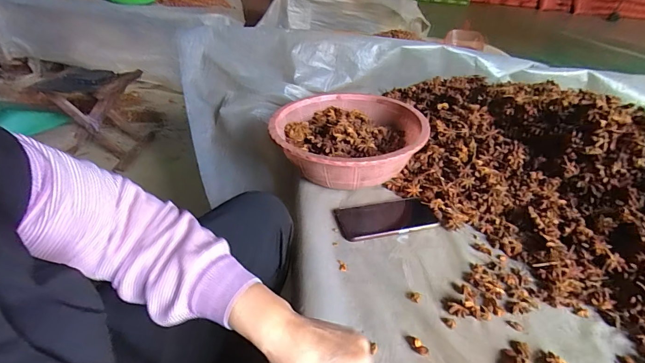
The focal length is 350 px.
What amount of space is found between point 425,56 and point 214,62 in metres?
0.576

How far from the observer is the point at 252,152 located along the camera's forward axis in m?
0.867

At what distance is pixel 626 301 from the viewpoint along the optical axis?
0.459 metres

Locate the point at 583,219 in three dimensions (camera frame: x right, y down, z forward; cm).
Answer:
(44.2, 6.3, 56.9)

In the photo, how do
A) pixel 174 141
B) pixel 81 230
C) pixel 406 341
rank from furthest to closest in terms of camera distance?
1. pixel 174 141
2. pixel 406 341
3. pixel 81 230

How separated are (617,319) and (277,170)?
2.181 ft

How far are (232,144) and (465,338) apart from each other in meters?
0.677

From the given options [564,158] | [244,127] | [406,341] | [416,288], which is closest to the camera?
[406,341]

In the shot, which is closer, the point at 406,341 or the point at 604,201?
the point at 406,341

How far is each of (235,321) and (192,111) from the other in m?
0.742

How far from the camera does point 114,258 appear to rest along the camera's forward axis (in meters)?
0.325

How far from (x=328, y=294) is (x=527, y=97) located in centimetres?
54.1

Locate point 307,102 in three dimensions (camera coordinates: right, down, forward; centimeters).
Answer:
(-3.5, -18.5, 80.6)

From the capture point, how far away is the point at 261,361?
0.686m

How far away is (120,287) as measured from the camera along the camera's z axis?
341 millimetres

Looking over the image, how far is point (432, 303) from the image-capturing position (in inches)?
18.06

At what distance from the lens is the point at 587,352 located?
0.417 m

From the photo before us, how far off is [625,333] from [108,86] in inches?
63.66

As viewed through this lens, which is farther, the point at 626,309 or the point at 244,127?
the point at 244,127

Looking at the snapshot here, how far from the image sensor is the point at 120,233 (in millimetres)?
328

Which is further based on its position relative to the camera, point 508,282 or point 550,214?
point 550,214

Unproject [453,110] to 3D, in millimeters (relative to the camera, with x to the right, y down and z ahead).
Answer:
(285, -154, 736)

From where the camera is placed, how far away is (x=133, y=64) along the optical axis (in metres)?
2.089
